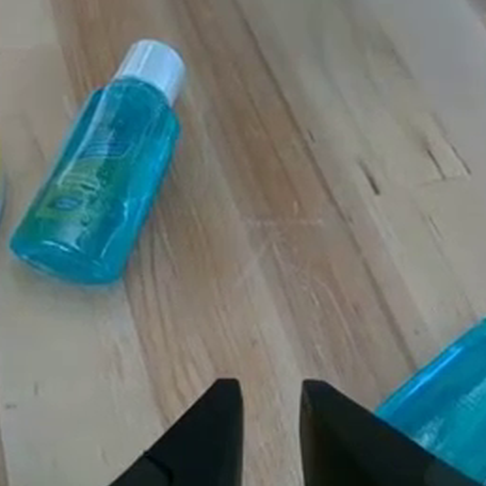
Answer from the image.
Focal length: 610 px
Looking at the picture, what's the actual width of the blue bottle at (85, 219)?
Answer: Close to 3.3 cm.
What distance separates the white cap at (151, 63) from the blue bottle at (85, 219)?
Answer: 6.8 cm or so.
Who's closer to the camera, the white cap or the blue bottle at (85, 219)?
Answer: Going with the blue bottle.
